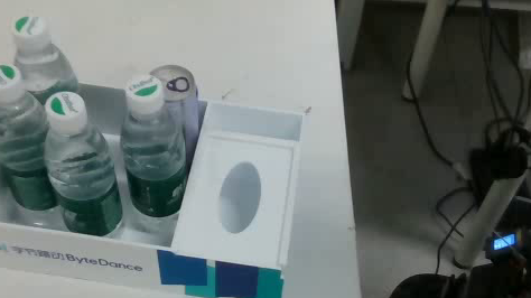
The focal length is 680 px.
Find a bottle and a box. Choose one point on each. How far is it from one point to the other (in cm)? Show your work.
Bottle: pixel (81, 168), depth ≈ 59.6 cm
Box: pixel (225, 254), depth ≈ 62.5 cm
Difference across the image ≈ 14.7 cm
Depth difference = 62.5 - 59.6 = 2.9 cm
Straight-line distance = √(difference across the image² + depth difference²) = √(14.7² + 2.9²) = 15.0 cm
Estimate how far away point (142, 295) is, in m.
0.684
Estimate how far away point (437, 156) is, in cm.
157.4
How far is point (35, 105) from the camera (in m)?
0.610
